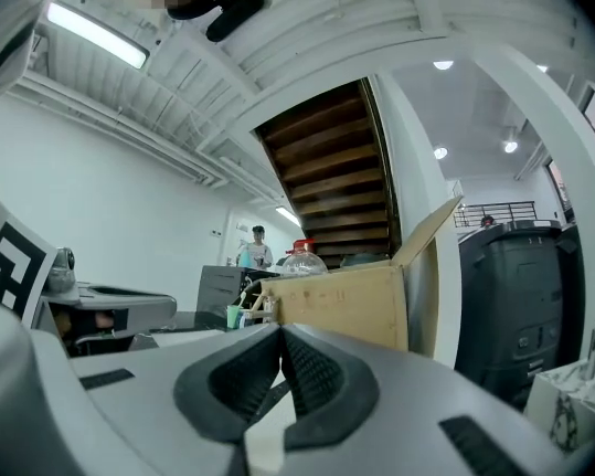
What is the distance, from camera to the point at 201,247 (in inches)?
92.22

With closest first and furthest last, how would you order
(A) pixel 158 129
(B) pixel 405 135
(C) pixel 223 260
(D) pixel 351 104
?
(B) pixel 405 135 < (D) pixel 351 104 < (A) pixel 158 129 < (C) pixel 223 260

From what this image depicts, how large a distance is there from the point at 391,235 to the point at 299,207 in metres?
1.326

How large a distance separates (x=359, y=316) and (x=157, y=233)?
2451 mm

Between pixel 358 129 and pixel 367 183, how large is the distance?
60.9 centimetres

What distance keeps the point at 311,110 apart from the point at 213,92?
1066 mm

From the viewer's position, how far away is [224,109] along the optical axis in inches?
59.47

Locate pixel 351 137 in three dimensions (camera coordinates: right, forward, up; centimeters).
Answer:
(57.6, 155.4, 104.0)

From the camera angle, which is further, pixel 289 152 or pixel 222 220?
pixel 222 220

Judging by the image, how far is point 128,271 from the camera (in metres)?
1.396

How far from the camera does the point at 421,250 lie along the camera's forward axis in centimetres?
37.6

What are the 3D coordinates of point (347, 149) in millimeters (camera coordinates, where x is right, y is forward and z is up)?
(567, 1714, 983)

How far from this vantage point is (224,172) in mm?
2324

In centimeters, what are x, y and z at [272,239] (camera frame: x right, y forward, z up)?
(-59.3, 385.7, -2.7)

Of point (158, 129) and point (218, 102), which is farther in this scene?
point (158, 129)

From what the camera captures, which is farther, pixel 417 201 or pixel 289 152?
pixel 289 152

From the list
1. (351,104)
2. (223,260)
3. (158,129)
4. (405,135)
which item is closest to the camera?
(405,135)

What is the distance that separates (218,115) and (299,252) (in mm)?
1922

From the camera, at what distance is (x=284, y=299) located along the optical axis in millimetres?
608

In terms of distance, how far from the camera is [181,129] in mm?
1679

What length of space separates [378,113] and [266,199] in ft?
7.435

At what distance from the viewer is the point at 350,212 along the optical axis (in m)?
2.220

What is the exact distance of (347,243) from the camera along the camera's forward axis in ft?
8.377
